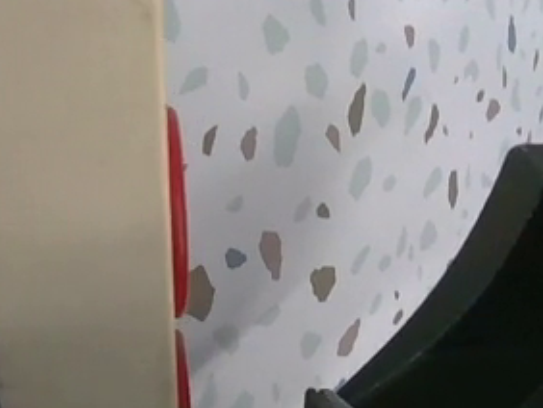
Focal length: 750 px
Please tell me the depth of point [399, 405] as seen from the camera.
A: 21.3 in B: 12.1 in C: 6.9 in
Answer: C
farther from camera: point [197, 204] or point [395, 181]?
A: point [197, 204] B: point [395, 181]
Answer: B
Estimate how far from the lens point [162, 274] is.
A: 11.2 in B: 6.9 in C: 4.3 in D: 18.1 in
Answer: C
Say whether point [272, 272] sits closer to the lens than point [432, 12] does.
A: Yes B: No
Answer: A
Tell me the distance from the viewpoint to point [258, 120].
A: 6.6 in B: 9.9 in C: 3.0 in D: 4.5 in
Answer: B
